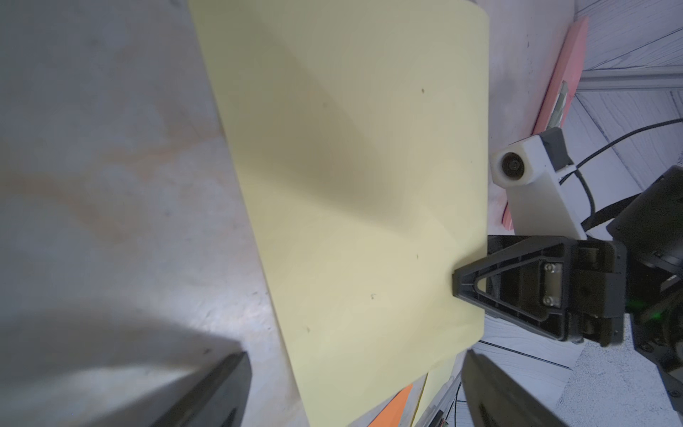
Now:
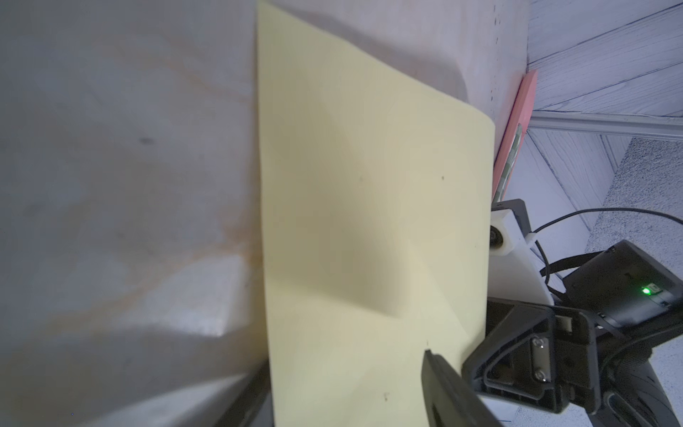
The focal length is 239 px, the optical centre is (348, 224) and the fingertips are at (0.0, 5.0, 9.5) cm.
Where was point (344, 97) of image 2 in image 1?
out of view
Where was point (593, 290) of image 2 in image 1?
[643, 227]
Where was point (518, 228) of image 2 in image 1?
[545, 156]
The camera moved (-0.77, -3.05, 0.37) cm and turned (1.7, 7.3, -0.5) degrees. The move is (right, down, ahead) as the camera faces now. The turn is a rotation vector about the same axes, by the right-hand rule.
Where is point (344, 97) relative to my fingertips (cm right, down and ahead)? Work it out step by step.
In image 1: out of view, so can't triangulate
Estimated depth: about 7.7 cm
Right of the camera: about -0.1 cm
Down from the camera: about -3.8 cm
From the fingertips = (right, down, depth) - fingertips = (-0.1, -3.8, 7.7) - (0.0, 5.0, 9.5) = (-0.1, -8.8, -1.8) cm
Between the fingers? no
